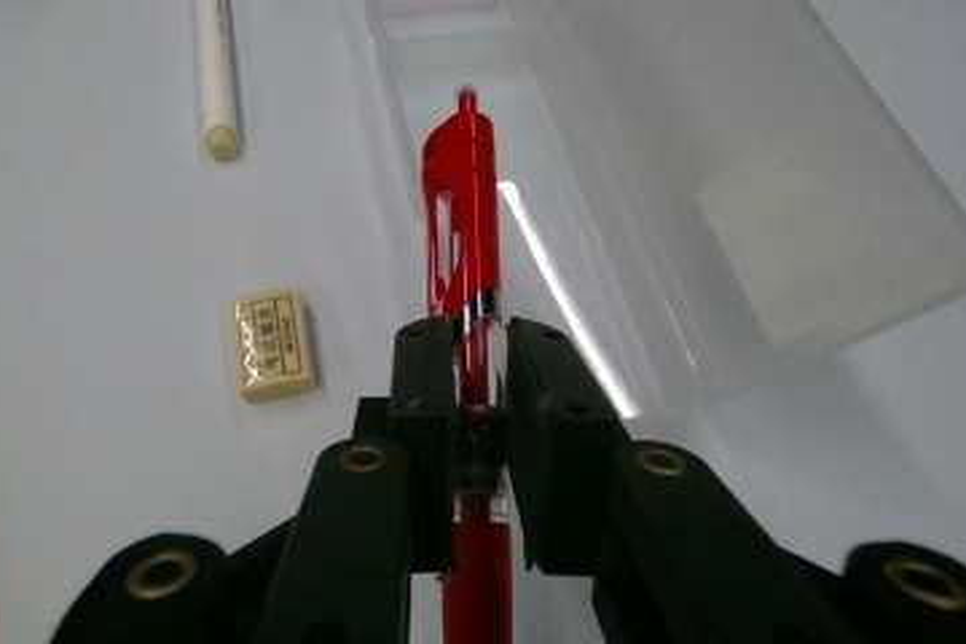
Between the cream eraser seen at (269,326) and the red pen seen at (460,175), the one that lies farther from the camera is the cream eraser.
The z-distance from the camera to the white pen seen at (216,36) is 10in.
